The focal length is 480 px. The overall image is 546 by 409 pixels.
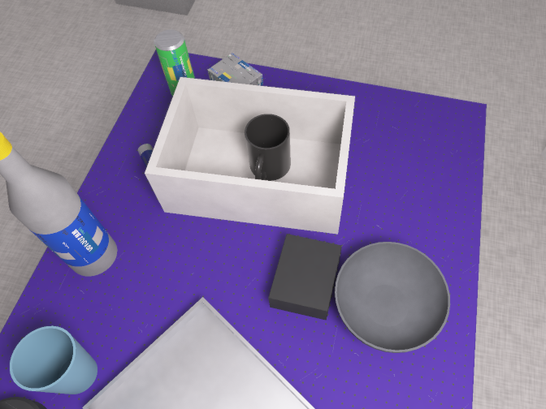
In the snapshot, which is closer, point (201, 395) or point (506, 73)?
point (201, 395)

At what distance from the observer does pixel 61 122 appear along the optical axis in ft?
5.873

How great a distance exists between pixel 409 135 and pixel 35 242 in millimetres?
1219

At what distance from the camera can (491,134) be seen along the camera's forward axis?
1.674m

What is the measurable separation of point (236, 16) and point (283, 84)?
1.219 meters

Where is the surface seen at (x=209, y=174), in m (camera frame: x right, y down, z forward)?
(-0.095, -0.045, 0.727)

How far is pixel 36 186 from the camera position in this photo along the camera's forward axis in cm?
60.3

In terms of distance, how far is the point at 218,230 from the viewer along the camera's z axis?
0.814 meters

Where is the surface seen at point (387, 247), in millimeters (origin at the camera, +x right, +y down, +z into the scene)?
(177, 66, 731)

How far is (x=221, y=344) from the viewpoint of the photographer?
0.715 meters

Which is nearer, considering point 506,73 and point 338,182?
point 338,182

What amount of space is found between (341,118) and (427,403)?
0.473 m

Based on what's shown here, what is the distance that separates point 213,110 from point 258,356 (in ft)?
1.441

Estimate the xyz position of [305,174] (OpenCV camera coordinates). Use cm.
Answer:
(5.8, -5.5, 85.9)

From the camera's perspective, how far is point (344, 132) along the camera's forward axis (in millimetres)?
755

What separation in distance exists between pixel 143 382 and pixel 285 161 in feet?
1.342

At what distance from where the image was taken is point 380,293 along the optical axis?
73.8cm

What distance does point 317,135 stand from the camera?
2.881ft

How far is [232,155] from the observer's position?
2.911ft

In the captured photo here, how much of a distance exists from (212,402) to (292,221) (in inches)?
11.66
